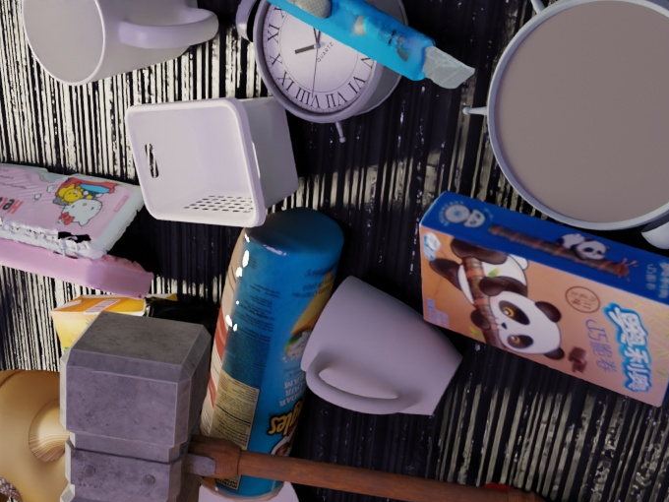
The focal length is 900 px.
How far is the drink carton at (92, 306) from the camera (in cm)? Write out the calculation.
Edges: (60, 348), (176, 294)
Actual span ~ 10.9 cm
Span in pixels = sqrt((176 - 60)**2 + (348 - 294)**2) = 128 px
Distance from the camera = focal length * actual span / span in pixels = 900 * 10.9 / 128 = 76.6 cm
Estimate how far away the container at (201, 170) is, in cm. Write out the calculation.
Edges: (134, 162), (295, 162)
Actual span ~ 10.9 cm
Span in pixels = 295 - 134 = 161 px
Distance from the camera = focal length * actual span / span in pixels = 900 * 10.9 / 161 = 60.9 cm
